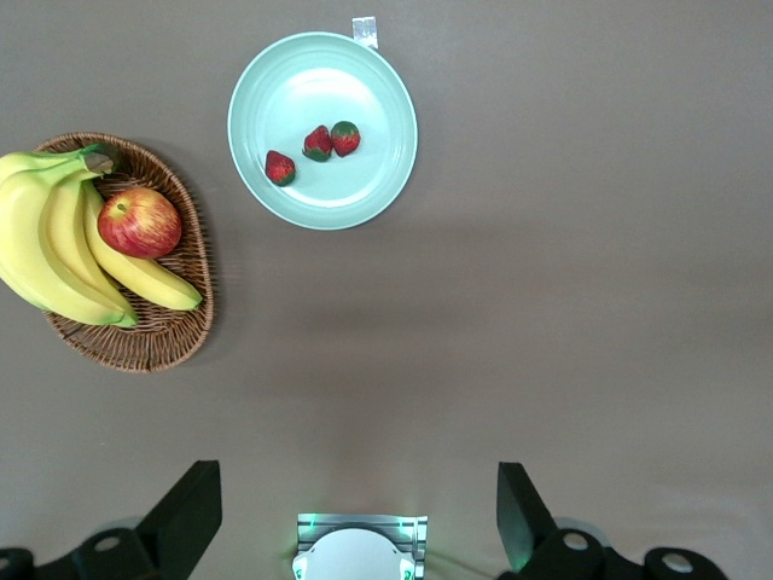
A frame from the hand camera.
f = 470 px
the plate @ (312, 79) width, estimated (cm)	19.8
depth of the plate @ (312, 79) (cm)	49.0
